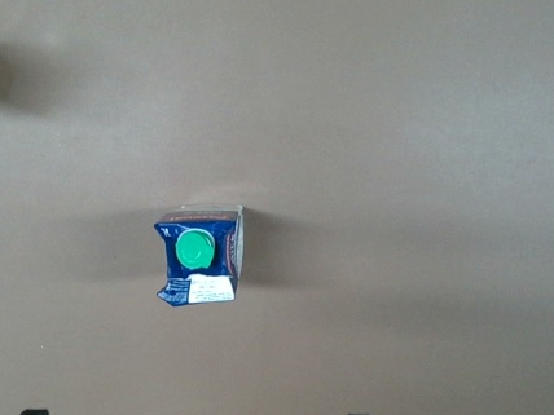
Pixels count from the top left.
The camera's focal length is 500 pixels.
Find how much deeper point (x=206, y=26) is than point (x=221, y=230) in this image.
Behind point (x=221, y=230), at a greater camera distance, sits point (x=206, y=26), by 0.162 m.
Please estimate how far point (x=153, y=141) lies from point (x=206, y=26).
The distance of point (x=153, y=141) from point (x=206, y=26) is about 0.146 m.
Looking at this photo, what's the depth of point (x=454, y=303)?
From the lens, point (x=454, y=303) is about 0.639 m away.
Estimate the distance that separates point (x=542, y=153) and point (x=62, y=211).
The real-world distance between point (x=542, y=153) and point (x=62, y=211) is approximately 0.582 m.
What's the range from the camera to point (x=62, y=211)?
From the lens, point (x=62, y=211) is about 0.600 m away.
